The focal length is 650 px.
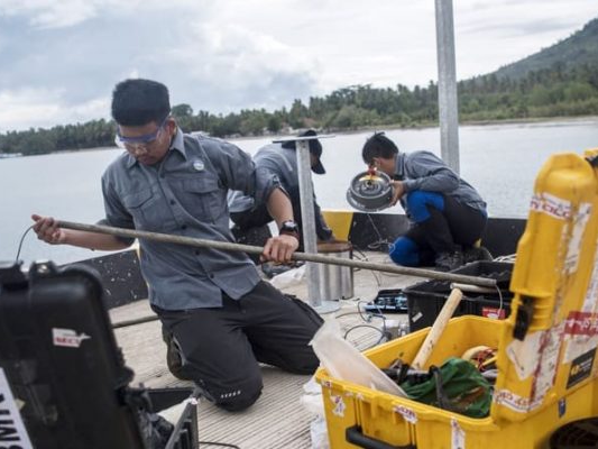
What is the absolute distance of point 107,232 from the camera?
287 cm

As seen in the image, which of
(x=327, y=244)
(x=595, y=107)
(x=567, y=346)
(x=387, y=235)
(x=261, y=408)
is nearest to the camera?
(x=567, y=346)

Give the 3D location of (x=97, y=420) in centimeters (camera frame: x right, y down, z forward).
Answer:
(-42, 41, 138)

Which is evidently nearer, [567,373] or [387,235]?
[567,373]

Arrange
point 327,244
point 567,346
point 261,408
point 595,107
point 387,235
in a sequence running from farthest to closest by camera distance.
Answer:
point 595,107 > point 387,235 > point 327,244 > point 261,408 > point 567,346

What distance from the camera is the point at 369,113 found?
7355mm

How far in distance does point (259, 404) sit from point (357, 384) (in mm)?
1039

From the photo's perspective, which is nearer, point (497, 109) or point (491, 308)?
point (491, 308)

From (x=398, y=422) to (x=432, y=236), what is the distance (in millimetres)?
3402

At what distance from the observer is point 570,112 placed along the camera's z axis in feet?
32.2

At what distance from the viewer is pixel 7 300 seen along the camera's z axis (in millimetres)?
1292

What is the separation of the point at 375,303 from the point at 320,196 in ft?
9.33

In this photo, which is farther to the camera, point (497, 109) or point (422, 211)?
point (497, 109)

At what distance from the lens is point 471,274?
371 centimetres

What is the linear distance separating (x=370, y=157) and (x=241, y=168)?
2.03 m

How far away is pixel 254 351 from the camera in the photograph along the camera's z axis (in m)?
3.60

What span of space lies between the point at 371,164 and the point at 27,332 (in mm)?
4248

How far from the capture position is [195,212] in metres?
3.37

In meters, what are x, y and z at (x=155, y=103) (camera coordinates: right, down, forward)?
(-0.67, -0.56, 3.04)

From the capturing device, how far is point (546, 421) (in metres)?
2.05

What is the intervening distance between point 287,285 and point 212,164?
2.37 m

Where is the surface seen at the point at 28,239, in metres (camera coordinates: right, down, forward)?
(-1.71, 0.10, 4.16)

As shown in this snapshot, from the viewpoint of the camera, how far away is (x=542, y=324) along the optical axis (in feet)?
5.47
